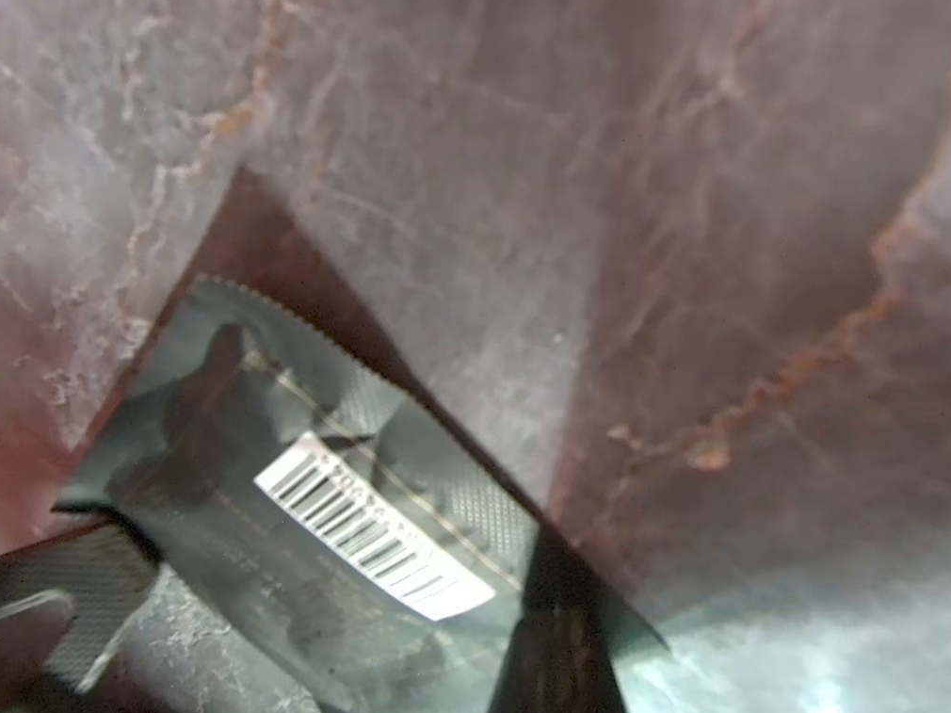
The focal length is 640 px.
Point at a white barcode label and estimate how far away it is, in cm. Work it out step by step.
Pixel: (313, 482)
Edges: (281, 456), (461, 613)
Size in the image = √((461 − 281)² + (613 − 456)²) = 239 px
True size ≈ 3.7 cm
Distance from the camera = focal length × true size ÷ size in the image = 640 × 3.7 ÷ 239 = 9.9 cm
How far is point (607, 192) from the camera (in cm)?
6.1
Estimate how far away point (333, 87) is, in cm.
6.6
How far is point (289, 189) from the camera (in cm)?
7.4
